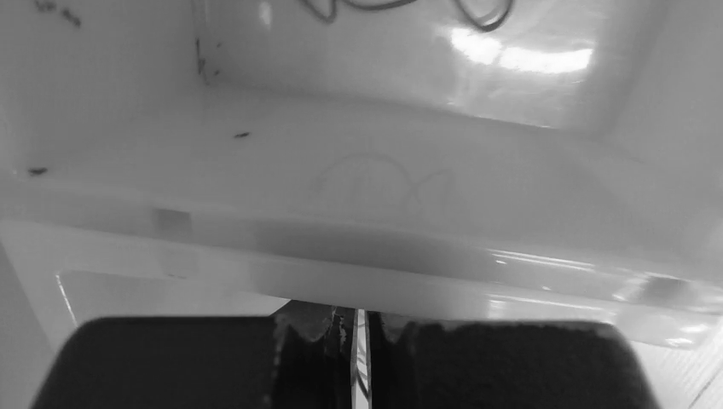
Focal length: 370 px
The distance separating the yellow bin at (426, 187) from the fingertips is 66 millimeters.
